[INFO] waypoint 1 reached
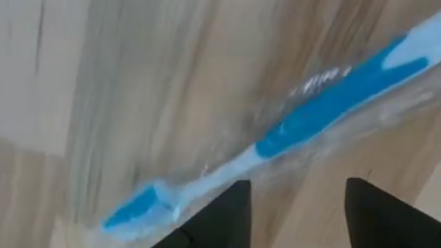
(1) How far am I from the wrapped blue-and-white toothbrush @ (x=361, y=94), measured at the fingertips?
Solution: 3.5 centimetres
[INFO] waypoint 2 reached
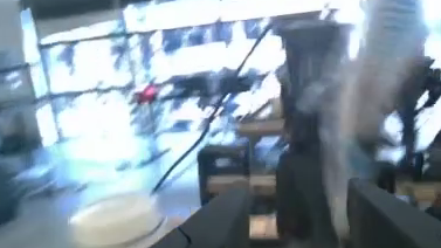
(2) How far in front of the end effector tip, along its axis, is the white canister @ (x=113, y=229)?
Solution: 26.3 centimetres
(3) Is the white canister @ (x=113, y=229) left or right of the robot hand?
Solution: left
